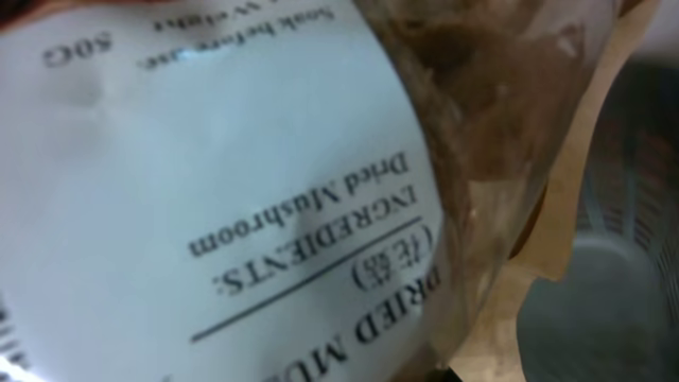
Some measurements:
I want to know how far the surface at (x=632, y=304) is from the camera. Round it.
33 cm
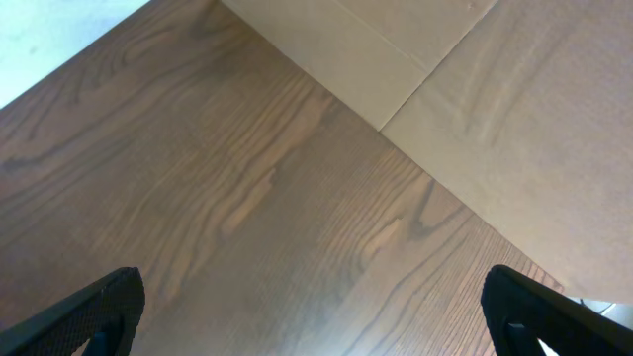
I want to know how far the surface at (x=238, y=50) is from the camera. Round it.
52 cm
